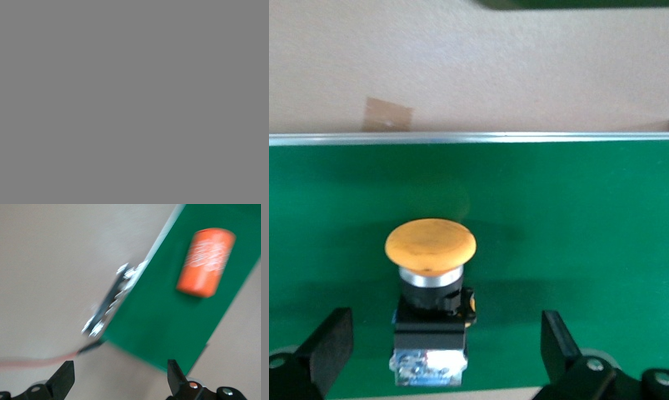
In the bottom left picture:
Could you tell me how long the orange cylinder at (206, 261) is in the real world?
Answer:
Estimated 9.6 cm.
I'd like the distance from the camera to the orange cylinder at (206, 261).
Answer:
The depth is 21.7 cm.
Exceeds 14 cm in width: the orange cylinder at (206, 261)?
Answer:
no
